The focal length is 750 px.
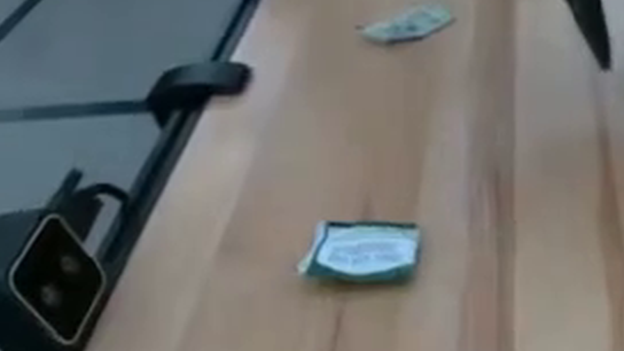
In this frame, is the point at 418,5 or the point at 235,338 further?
the point at 418,5

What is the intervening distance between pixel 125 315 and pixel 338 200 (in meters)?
0.11

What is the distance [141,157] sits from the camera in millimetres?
449

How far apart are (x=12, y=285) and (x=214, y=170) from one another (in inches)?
5.42

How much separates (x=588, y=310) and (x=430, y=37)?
24.8cm

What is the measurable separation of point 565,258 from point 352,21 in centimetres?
26.8

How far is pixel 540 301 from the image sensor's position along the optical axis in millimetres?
290

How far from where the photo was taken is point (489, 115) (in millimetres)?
399

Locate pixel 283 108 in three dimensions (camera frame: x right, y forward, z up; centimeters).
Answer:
(-1.4, 45.3, 3.7)

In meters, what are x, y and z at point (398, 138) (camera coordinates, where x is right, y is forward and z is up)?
(0.047, 0.403, 0.019)

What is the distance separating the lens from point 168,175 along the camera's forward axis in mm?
427

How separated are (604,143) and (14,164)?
78.07 inches

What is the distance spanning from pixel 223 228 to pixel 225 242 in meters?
0.01

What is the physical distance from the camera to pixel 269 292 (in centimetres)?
33.4

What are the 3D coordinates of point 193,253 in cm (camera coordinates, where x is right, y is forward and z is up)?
(-5.4, 36.8, -3.8)

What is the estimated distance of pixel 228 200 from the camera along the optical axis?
0.40 m

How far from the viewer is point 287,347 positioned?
306 mm

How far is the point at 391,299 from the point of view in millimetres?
313

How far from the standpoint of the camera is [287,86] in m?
0.47
